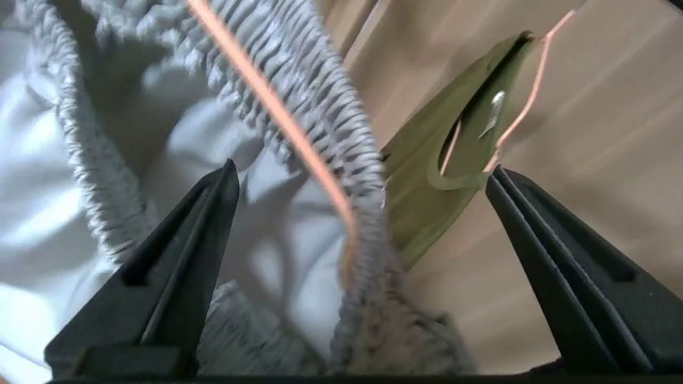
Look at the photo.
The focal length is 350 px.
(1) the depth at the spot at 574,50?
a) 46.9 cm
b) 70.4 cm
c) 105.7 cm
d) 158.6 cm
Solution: a
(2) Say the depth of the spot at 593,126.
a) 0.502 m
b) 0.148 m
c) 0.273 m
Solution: a
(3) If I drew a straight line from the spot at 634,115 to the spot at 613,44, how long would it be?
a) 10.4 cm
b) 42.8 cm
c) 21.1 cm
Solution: a
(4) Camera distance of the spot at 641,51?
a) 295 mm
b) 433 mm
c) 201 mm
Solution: b
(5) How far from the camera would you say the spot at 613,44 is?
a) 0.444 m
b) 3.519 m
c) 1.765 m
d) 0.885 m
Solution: a
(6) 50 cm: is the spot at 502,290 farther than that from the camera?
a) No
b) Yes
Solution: b
